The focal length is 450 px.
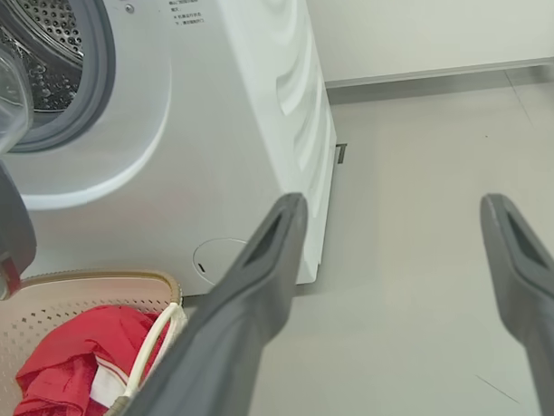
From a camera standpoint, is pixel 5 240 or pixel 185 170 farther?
pixel 185 170

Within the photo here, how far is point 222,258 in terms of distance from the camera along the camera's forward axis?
2.170 feet

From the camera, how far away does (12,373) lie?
67.6 centimetres

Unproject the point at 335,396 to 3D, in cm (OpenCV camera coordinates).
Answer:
(7.1, 22.8, 55.7)

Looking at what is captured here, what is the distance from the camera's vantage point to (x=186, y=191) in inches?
23.08

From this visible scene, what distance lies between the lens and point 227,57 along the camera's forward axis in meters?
0.461

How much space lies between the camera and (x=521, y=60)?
0.991 metres

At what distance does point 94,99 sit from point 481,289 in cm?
55.0

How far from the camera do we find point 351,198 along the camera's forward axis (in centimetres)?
84.9

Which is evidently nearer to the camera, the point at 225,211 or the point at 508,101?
the point at 225,211

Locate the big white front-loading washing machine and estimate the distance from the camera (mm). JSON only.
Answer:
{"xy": [232, 21], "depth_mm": 446}

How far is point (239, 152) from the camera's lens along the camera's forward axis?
53.6 cm

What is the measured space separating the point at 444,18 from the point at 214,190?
0.739 m

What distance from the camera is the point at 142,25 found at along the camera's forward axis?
469 mm

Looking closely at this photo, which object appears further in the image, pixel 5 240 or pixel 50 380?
pixel 50 380

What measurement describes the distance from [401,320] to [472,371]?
0.117m

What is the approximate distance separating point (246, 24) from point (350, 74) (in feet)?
2.193

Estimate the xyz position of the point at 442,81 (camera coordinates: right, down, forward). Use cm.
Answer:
(44.7, -34.9, 114.4)
